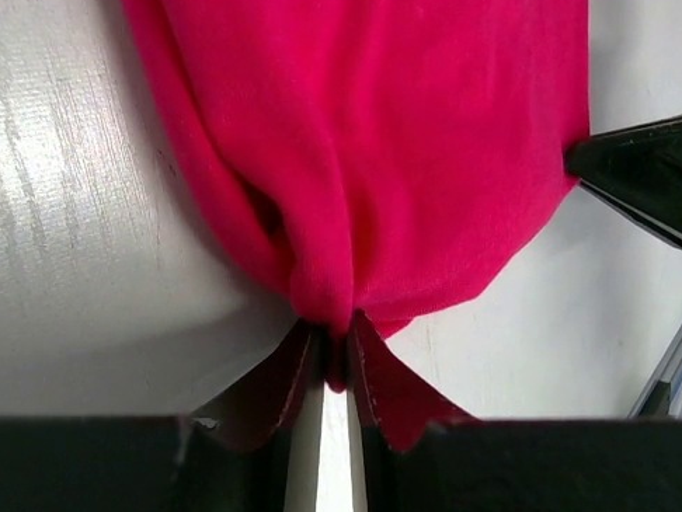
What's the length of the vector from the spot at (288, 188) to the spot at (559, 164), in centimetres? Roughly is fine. 15 centimetres
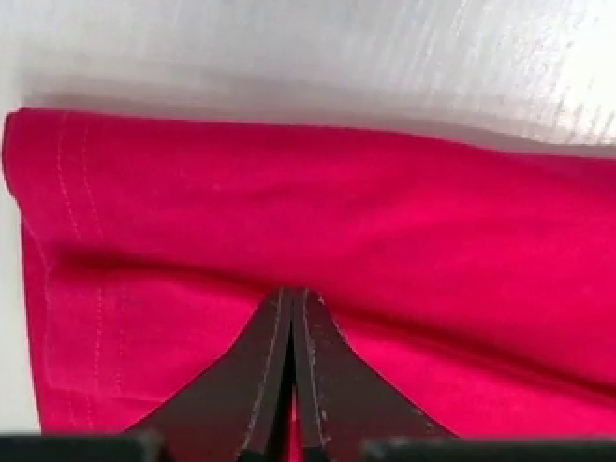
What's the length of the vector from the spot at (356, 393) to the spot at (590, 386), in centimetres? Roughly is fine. 13 centimetres
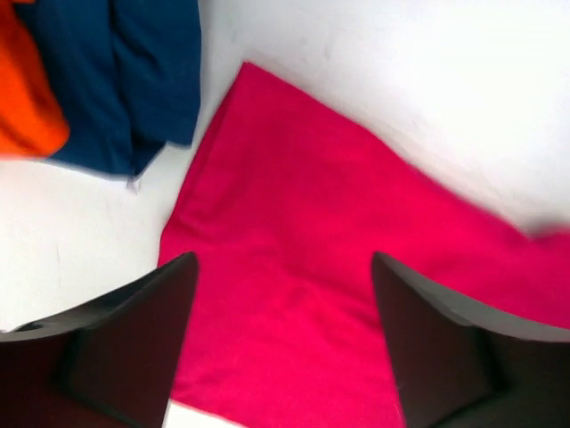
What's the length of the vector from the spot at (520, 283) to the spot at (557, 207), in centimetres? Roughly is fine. 6 centimetres
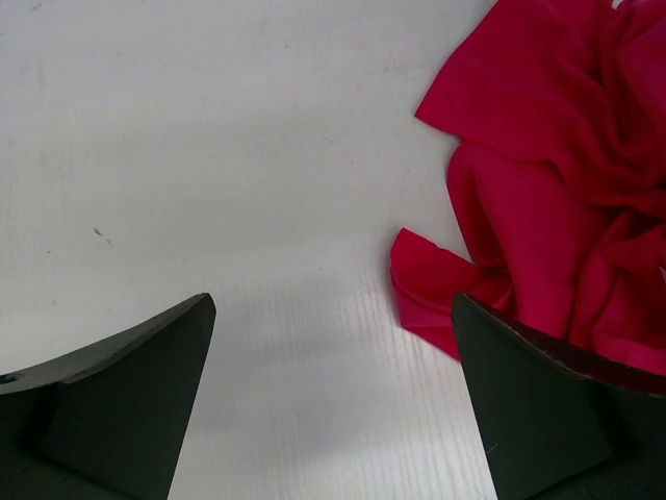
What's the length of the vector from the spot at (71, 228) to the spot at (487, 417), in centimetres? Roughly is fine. 27 centimetres
